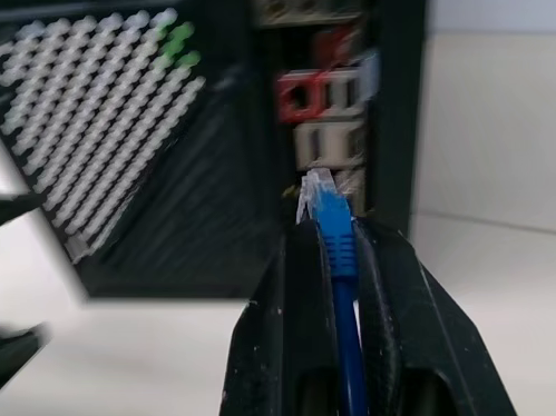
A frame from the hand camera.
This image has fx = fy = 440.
**Question:** Please give distance of the small dark squarish port at [299, 97] from point [45, 20].
Options: 50.1 cm | 9.9 cm | 17.0 cm | 29.2 cm
**Answer:** 9.9 cm

**Question:** which is deeper point [249, 219] or point [312, 330]
Options: point [249, 219] | point [312, 330]
**Answer:** point [249, 219]

**Question:** Distance, point [114, 234] to point [312, 330]?
Options: 9.7 cm | 19.0 cm
**Answer:** 19.0 cm

**Question:** Please give distance of point [124, 225] from point [322, 337].
Options: 18.5 cm | 27.4 cm
**Answer:** 18.5 cm

**Question:** So how far away from us is the small dark squarish port at [299, 97] in this picture?
Options: 27.3 cm | 17.5 cm
**Answer:** 17.5 cm

**Question:** Is point [322, 337] less than 3.6 cm away from where the picture was taken?
Options: No | Yes
**Answer:** No

